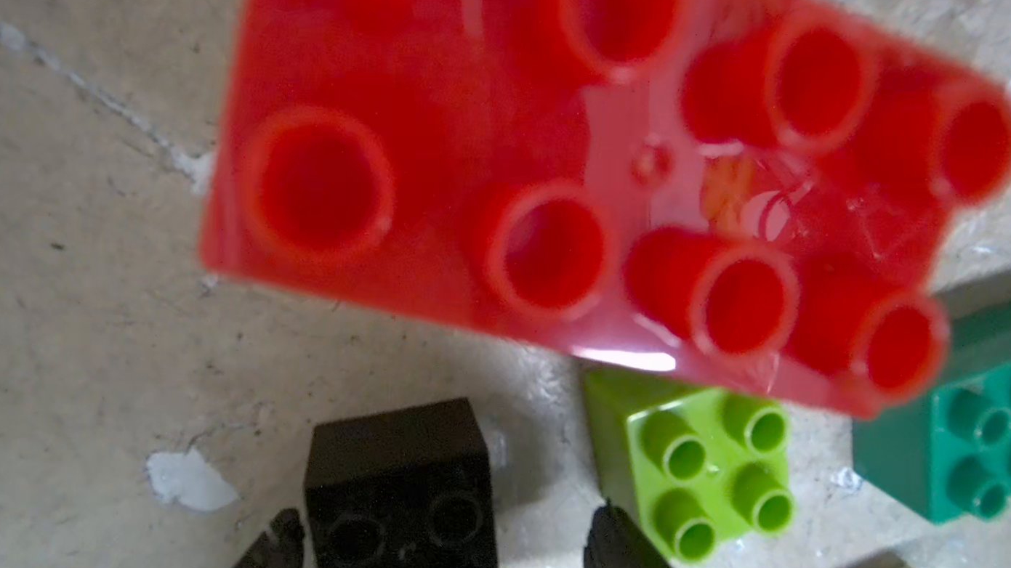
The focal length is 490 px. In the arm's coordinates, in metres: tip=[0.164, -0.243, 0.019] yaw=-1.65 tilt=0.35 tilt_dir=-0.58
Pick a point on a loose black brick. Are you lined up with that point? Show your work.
Loose black brick: pixel (402, 527)
Spot straight below the gripper: (457, 537)
Offset right in the image ≈ -0.011 m
Offset up in the image ≈ 0.011 m
Image right, in the arm's axes = (cos(yaw), sin(yaw)) = (cos(-1.65), sin(-1.65)) = (-0.079, -0.997)
Image up, in the arm's axes = (-sin(yaw), cos(yaw)) = (0.997, -0.079)
Move = offset right × image right + offset up × image up = -0.011 × (-0.079, -0.997) + 0.011 × (0.997, -0.079) = (0.012, 0.010) m
Target = tip + move = (0.164, -0.243) + (0.012, 0.010) = (0.176, -0.233) m
Distance to move = √(0.012² + 0.010²) = 0.016 m
Lined up (within 0.02 m)? 0.016 < 0.02, so yes
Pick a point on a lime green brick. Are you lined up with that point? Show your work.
Lime green brick: pixel (700, 467)
Spot straight below the gripper: (457, 537)
Offset right in the image ≈ 0.043 m
Offset up in the image ≈ 0.016 m
Image right, in the arm's axes = (cos(yaw), sin(yaw)) = (cos(-1.65), sin(-1.65)) = (-0.079, -0.997)
Image up, in the arm's axes = (-sin(yaw), cos(yaw)) = (0.997, -0.079)
Move = offset right × image right + offset up × image up = 0.043 × (-0.079, -0.997) + 0.016 × (0.997, -0.079) = (0.013, -0.044) m
Target = tip + move = (0.164, -0.243) + (0.013, -0.044) = (0.177, -0.287) m
Distance to move = √(0.013² + (-0.044)²) = 0.046 m
Lined up (within 0.02 m)? 0.046 ≥ 0.02, so no
